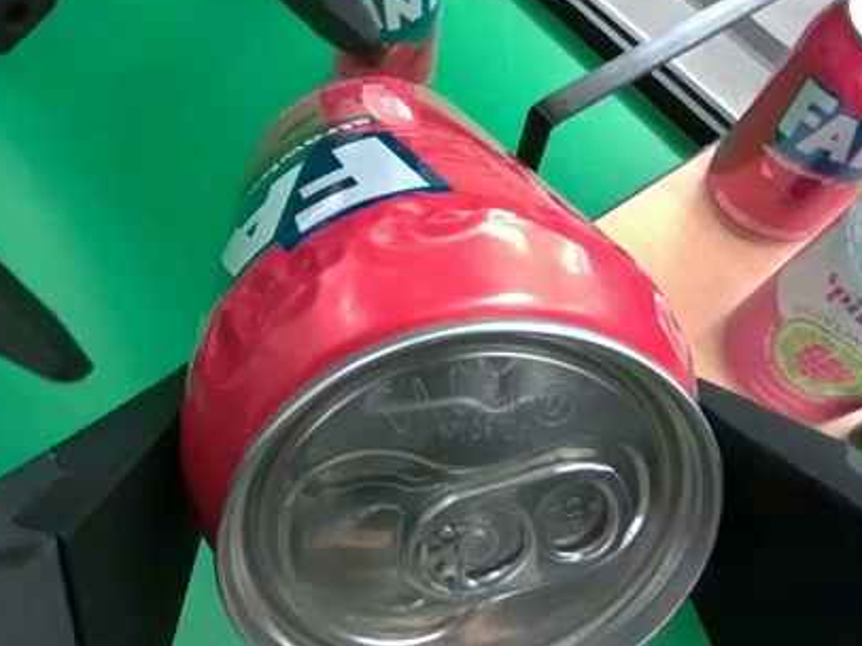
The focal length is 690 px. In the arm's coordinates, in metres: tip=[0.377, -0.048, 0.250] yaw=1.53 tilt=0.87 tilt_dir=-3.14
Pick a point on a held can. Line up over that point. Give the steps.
Held can: pixel (423, 402)
Spot straight below the gripper: (443, 396)
Error right in the picture ~ -0.003 m
Error up in the picture ~ -0.015 m
Picture right, in the arm's axes = (cos(yaw), sin(yaw)) = (cos(1.53), sin(1.53)) = (0.041, 0.999)
Picture up, in the arm's axes = (-sin(yaw), cos(yaw)) = (-0.999, 0.041)
Move = error right * picture right + error up * picture up = -0.003 * (0.041, 0.999) + (-0.015) * (-0.999, 0.041) = (0.015, -0.004) m
Target = tip + move = (0.377, -0.048) + (0.015, -0.004) = (0.392, -0.052) m
Distance to move = sqrt(0.015**2 + (-0.004)**2) = 0.016 m
Lined up before moving (within 0.02 m)? 0.016 < 0.02, so yes
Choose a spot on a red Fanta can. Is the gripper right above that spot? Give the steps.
Red Fanta can: pixel (850, 105)
Spot straight below the gripper: (443, 396)
Error right in the picture ~ 0.169 m
Error up in the picture ~ 0.153 m
Picture right, in the arm's axes = (cos(yaw), sin(yaw)) = (cos(1.53), sin(1.53)) = (0.041, 0.999)
Picture up, in the arm's axes = (-sin(yaw), cos(yaw)) = (-0.999, 0.041)
Move = error right * picture right + error up * picture up = 0.169 * (0.041, 0.999) + 0.153 * (-0.999, 0.041) = (-0.146, 0.175) m
Target = tip + move = (0.377, -0.048) + (-0.146, 0.175) = (0.231, 0.127) m
Distance to move = sqrt((-0.146)**2 + 0.175**2) = 0.228 m
Lined up (within 0.02 m)? 0.228 >= 0.02, so no
